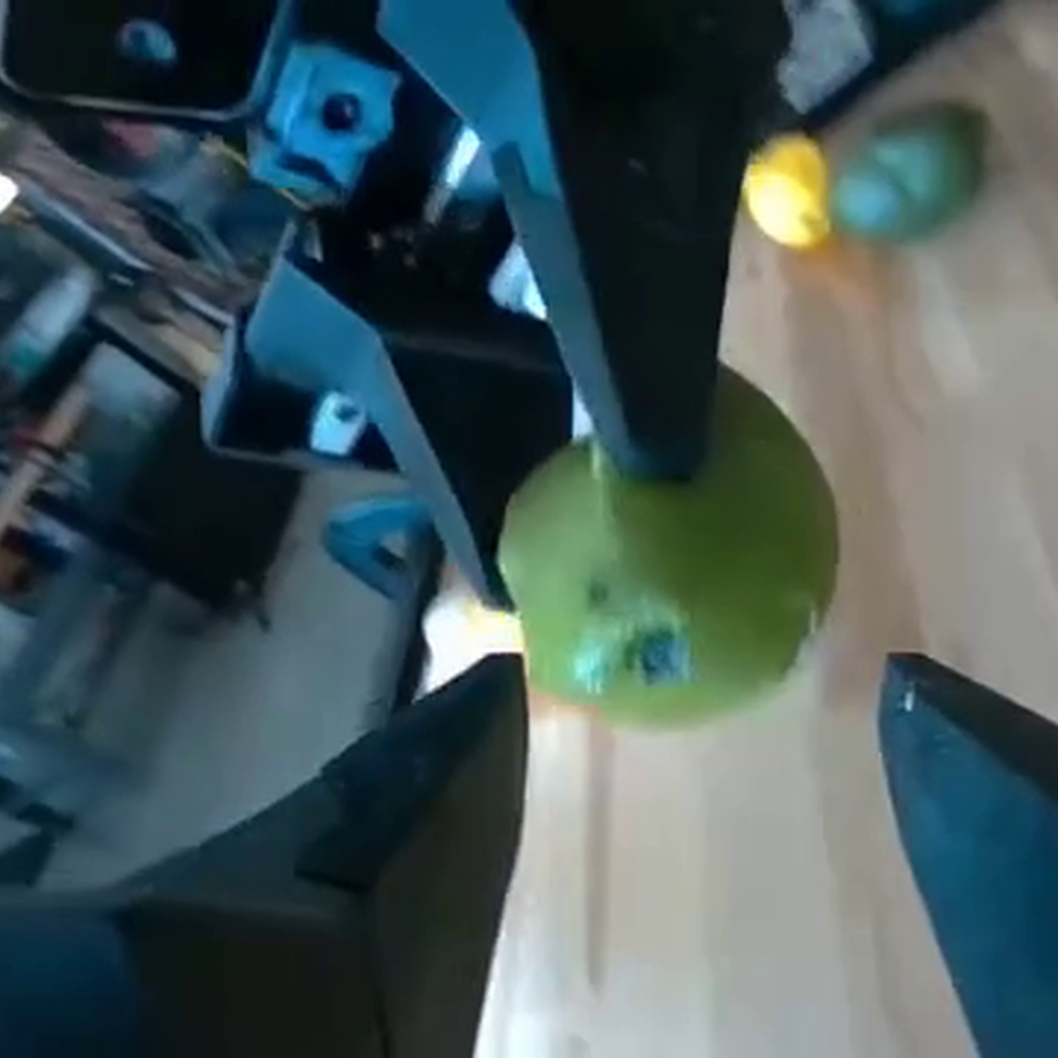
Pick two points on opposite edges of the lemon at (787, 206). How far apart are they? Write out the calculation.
Actual size: about 5.2 cm
Endpoints: (787, 136), (787, 245)
Size in pixels = 245 - 136 = 109 px
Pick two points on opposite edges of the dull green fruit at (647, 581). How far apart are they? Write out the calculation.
Actual size: about 4.5 cm
Endpoints: (526, 643), (827, 489)
Size in pixels = sqrt((827 - 526)^2 + (643 - 489)^2) = 338 px
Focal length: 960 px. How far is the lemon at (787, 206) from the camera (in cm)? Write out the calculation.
Distance from the camera = focal length * actual size / size in pixels = 960 * 5.2 / 109 = 45.8 cm
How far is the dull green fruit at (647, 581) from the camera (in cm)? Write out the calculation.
Distance from the camera = focal length * actual size / size in pixels = 960 * 4.5 / 338 = 12.8 cm
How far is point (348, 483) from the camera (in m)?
3.546
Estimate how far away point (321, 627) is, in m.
2.973
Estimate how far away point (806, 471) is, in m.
0.126
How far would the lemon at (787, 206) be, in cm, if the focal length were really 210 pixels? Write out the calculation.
Distance from the camera = focal length * actual size / size in pixels = 210 * 5.2 / 109 = 10.0 cm
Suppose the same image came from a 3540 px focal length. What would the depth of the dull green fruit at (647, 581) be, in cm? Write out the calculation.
Distance from the camera = focal length * actual size / size in pixels = 3540 * 4.5 / 338 = 47.1 cm
